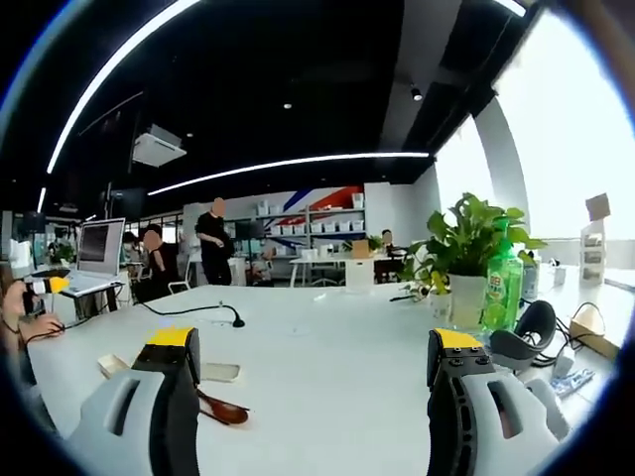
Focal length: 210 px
Depth reading at the white table located at column 327, row 357?
Options: 37.9 centimeters | 56.6 centimeters
-> 37.9 centimeters
Point column 217, row 292 and the potted plant located at column 466, row 253: which of them is farther from the lens?
Options: the potted plant located at column 466, row 253 | point column 217, row 292
-> point column 217, row 292
How far does point column 445, row 354 lie from the point of view of this shot?
Options: 7.0 centimeters | 4.3 centimeters | 2.6 centimeters
-> 7.0 centimeters
